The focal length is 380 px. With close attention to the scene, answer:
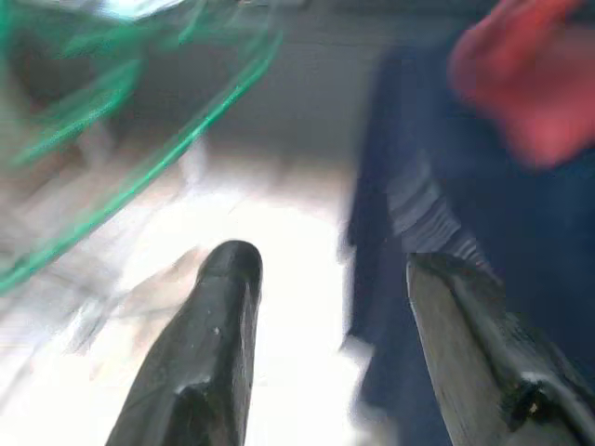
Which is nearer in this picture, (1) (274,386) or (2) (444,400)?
(2) (444,400)

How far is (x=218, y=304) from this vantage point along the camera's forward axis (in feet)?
0.223

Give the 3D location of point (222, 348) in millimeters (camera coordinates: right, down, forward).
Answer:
(-13, 20, 60)

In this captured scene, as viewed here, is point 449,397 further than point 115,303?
No

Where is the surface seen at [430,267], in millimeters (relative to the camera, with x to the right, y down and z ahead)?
(30, 10, 88)

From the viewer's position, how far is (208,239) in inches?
41.79

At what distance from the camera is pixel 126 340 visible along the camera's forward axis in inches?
33.78

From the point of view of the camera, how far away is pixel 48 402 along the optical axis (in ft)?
2.551

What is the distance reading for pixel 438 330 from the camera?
0.081 metres

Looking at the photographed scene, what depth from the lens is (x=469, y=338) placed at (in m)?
0.068

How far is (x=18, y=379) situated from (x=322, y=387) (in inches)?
25.75

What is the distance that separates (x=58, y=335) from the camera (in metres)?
0.871

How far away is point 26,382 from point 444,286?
1007mm

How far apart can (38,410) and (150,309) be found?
282 mm

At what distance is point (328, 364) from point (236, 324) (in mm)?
802

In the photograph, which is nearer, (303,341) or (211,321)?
(211,321)

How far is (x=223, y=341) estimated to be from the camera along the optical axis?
6.1 centimetres

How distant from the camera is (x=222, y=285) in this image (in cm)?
7.4

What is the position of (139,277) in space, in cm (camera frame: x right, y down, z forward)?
(-41.9, 13.6, 97.5)

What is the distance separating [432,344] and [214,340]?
0.050 metres

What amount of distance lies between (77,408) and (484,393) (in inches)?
36.48
